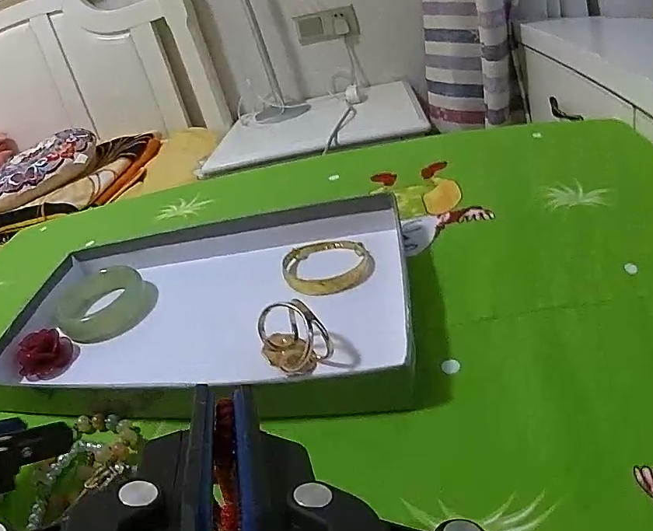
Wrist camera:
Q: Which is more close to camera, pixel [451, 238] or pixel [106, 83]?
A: pixel [451, 238]
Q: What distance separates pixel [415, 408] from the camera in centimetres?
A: 22.5
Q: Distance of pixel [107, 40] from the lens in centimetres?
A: 121.6
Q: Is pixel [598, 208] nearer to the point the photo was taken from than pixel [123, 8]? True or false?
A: true
